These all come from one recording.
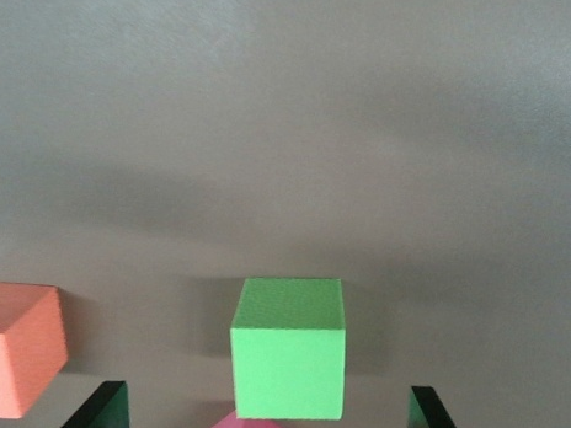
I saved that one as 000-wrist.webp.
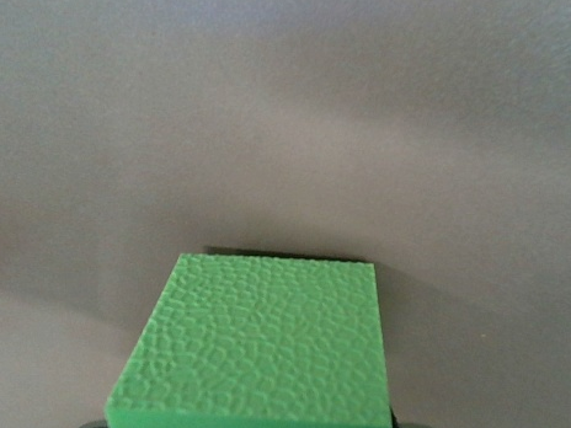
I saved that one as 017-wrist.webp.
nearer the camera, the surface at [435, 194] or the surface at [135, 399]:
the surface at [135, 399]
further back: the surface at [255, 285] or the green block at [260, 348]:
the surface at [255, 285]
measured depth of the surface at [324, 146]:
0.137 meters
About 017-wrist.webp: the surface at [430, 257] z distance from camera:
0.145 meters
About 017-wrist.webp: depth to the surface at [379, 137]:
0.132 meters
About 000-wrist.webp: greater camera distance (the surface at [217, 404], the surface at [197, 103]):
the surface at [217, 404]
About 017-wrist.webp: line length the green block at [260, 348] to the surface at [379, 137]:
0.065 meters
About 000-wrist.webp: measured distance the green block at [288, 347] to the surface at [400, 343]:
0.102 meters
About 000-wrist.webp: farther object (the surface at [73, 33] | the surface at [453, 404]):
the surface at [453, 404]
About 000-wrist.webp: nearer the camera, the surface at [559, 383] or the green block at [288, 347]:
the green block at [288, 347]
